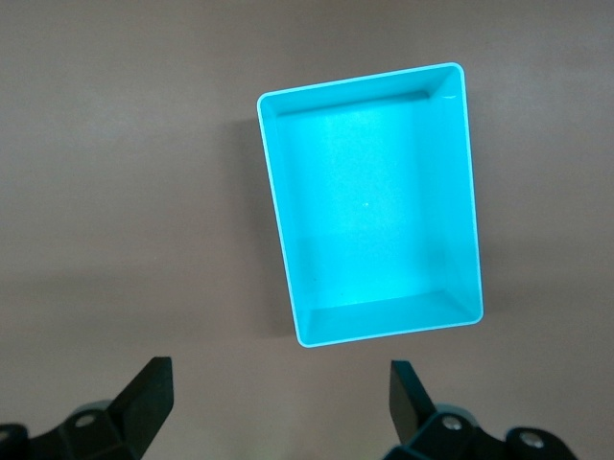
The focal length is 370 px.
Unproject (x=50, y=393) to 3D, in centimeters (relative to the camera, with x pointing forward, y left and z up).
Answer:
(60.0, 42.3, -26.5)

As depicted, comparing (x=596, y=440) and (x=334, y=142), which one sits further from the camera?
(x=596, y=440)

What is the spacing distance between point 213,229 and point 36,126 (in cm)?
29.2

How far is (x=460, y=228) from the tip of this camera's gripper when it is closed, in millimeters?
389

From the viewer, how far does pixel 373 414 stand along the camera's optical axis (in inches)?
23.77

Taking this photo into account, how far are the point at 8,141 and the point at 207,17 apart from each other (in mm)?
341

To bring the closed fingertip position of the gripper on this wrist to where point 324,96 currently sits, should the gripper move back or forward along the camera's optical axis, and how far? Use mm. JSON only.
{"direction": "forward", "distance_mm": 306}

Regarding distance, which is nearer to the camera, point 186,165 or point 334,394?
point 186,165

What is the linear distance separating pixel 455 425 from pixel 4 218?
2.220 ft

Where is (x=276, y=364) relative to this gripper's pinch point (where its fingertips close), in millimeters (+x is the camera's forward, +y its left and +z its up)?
(427, 41, -153)

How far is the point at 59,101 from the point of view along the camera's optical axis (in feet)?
1.721

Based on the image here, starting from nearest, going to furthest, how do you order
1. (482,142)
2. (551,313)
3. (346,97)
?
(346,97) → (482,142) → (551,313)

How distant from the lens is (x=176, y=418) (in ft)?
1.993

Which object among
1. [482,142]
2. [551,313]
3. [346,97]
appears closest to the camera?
[346,97]

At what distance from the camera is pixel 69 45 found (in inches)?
20.16

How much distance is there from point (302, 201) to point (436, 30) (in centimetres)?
30.0

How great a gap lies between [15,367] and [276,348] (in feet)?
1.387

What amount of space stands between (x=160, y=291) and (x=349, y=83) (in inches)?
16.07

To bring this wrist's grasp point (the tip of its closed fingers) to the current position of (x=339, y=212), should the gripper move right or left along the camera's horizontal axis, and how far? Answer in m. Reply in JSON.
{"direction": "right", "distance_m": 0.055}

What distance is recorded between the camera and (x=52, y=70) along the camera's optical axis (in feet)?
1.698

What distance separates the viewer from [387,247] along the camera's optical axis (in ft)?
1.837

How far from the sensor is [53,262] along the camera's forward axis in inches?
22.20

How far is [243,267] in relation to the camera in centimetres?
56.5

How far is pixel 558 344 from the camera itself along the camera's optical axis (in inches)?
22.90

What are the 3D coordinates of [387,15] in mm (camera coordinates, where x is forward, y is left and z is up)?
(504, -106, 296)

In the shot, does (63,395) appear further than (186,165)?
Yes

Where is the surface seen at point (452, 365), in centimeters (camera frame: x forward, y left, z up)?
(58.9, -22.8, -21.4)
